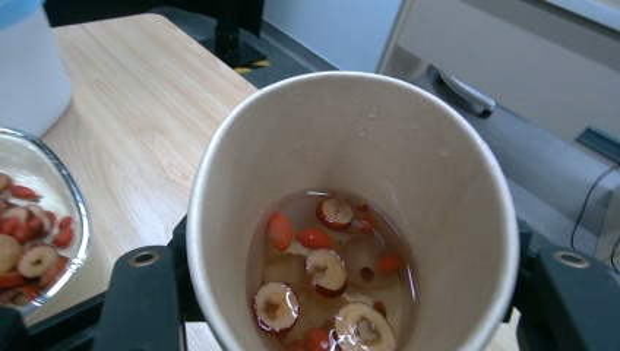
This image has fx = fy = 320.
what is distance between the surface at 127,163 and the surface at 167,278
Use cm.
34.9 centimetres or so.
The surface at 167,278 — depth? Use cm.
About 6.2 centimetres.
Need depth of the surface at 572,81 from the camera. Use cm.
It's about 105.9 centimetres away.
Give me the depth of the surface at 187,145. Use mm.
Maybe 394 millimetres.
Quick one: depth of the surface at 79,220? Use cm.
17.2 centimetres or so.
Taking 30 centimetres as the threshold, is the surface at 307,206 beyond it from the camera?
no
